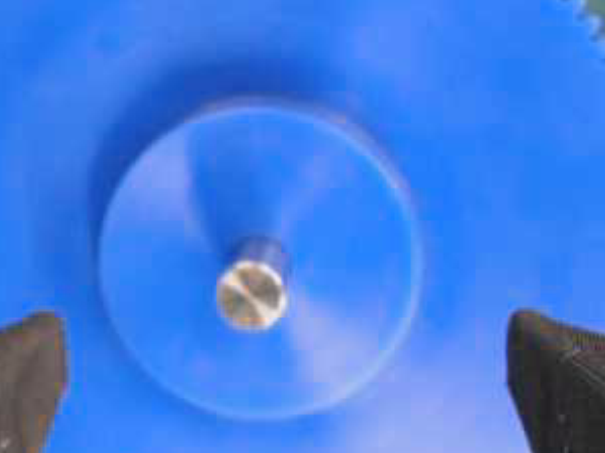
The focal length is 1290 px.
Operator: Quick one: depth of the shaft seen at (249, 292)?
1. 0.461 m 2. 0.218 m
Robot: 2
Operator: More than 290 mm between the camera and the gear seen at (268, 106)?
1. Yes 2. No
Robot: 2
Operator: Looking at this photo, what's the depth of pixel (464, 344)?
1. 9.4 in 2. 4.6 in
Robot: 1
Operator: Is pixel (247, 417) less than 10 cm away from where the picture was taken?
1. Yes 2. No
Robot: 2
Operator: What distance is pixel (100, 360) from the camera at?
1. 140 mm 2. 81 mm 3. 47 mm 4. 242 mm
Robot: 4
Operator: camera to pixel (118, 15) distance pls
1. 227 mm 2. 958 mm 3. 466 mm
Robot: 1
